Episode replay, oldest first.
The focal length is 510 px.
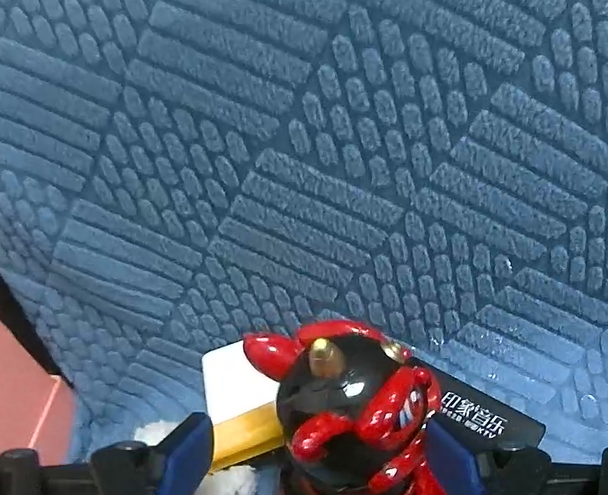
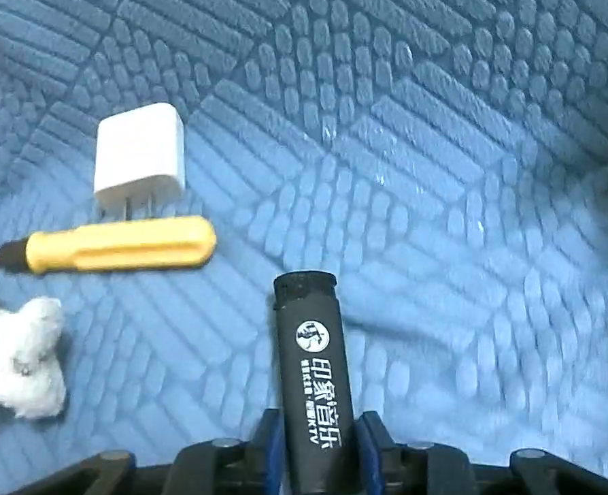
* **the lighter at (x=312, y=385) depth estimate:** 149 millimeters.
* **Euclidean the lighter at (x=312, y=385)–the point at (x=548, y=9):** 168 millimeters.
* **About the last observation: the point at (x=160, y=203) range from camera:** 232 millimeters.
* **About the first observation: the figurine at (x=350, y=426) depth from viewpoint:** 141 millimeters.
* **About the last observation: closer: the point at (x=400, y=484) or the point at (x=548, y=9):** The point at (x=400, y=484).
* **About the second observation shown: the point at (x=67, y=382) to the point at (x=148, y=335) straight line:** 42 millimeters.
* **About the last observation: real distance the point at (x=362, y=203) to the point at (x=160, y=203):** 94 millimeters.
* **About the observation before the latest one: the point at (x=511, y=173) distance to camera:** 177 millimeters.
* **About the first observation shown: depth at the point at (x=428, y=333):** 228 millimeters.
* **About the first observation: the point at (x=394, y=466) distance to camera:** 144 millimeters.
